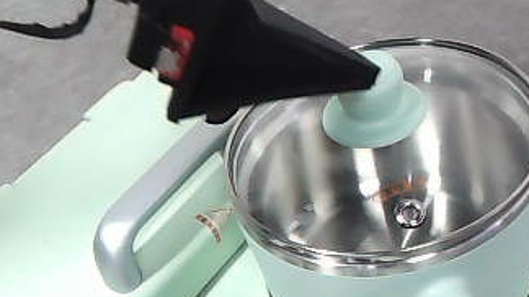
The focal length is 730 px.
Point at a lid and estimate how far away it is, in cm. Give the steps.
Pixel: (387, 178)
Endpoints: (369, 88), (421, 262)
Size in pixels = √((421 - 369)² + (262 - 88)²) = 182 px
Real size ≈ 8.5 cm
Distance from the camera = focal length × real size / size in pixels = 730 × 8.5 / 182 = 34.1 cm
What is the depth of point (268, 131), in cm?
40.6
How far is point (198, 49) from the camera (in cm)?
28.6
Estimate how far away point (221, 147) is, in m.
0.43
